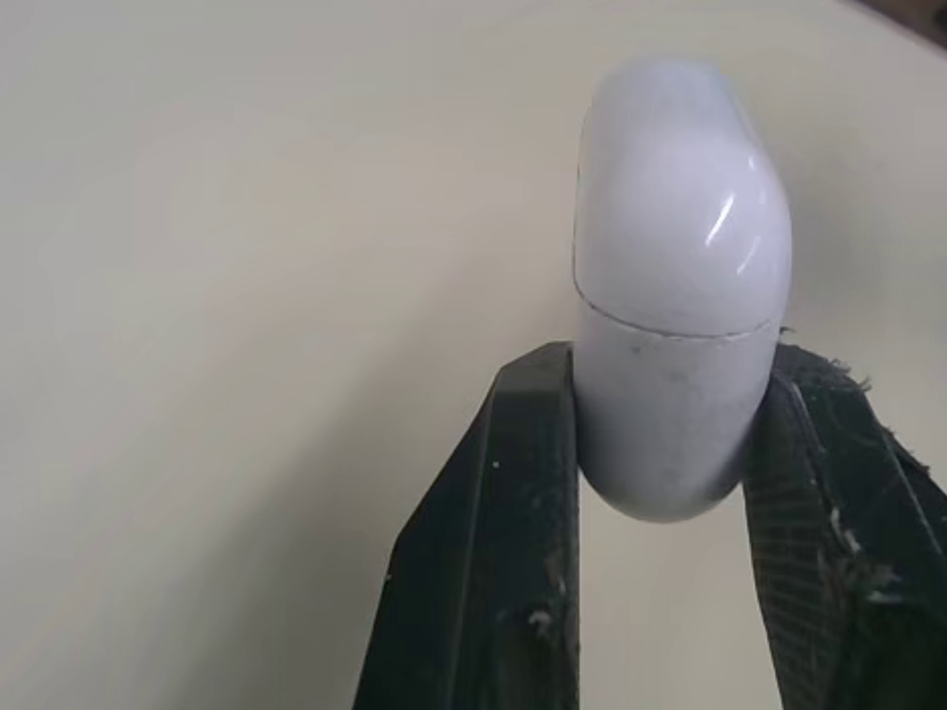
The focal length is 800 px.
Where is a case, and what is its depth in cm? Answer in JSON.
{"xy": [677, 311], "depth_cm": 7.1}
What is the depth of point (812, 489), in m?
0.066
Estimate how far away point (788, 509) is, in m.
0.070
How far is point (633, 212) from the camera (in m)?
0.070
